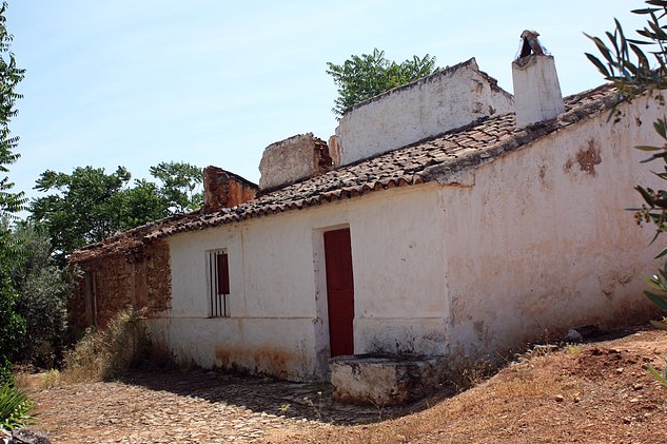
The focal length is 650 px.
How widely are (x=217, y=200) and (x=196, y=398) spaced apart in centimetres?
754

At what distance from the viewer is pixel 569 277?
959 centimetres

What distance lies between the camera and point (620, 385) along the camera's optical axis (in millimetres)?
5961

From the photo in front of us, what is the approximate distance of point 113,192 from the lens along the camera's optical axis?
26.0 meters

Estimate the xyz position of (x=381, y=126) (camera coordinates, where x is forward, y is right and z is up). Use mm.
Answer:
(14452, 1084, 2146)

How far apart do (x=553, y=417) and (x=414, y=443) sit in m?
1.25

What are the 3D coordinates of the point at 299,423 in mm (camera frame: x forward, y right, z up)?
(7525, -393, -2344)

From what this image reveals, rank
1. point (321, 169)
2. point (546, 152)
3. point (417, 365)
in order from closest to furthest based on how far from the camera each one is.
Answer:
point (417, 365) → point (546, 152) → point (321, 169)

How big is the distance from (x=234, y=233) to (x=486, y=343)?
18.5ft

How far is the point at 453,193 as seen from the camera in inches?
333

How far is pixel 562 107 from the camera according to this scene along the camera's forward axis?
9876 mm

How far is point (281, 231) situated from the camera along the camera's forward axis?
1108cm

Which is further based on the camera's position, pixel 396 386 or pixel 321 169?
pixel 321 169

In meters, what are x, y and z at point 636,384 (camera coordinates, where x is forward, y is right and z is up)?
(5.86, 2.75, -1.47)

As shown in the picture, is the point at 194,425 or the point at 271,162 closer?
the point at 194,425

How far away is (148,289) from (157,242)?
1333mm

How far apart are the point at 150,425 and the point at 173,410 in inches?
32.0

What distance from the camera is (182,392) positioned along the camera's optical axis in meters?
10.6

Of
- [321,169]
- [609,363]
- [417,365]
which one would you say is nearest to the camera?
[609,363]

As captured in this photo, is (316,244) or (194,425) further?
(316,244)

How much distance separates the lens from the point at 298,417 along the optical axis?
25.8ft

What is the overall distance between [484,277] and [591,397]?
9.62ft

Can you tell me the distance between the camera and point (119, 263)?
55.6 feet
